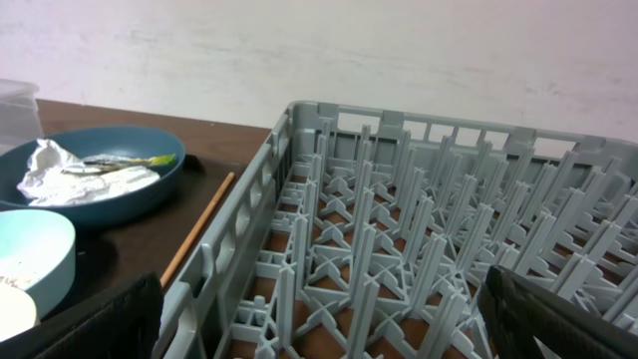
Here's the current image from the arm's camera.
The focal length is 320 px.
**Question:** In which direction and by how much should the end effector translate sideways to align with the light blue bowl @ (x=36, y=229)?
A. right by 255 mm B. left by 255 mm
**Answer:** B

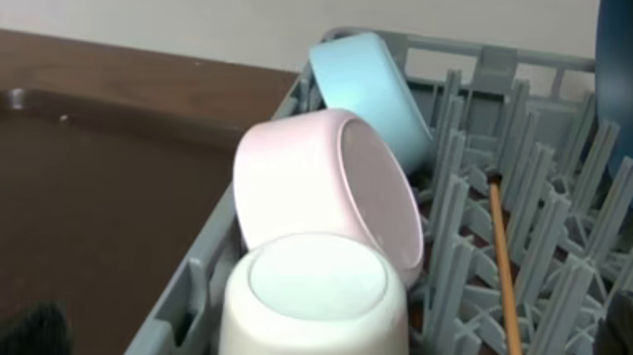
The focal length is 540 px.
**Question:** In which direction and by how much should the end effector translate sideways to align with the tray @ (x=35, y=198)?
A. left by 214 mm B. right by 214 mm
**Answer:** A

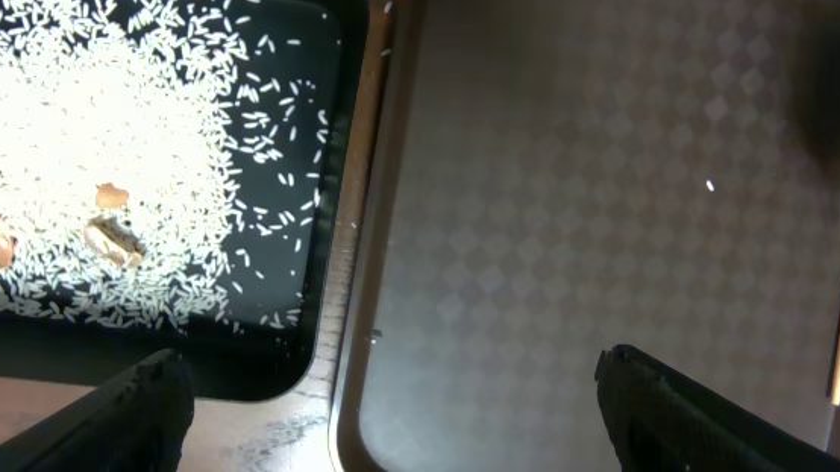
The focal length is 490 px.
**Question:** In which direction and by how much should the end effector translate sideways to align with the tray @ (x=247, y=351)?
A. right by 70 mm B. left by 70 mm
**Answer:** B

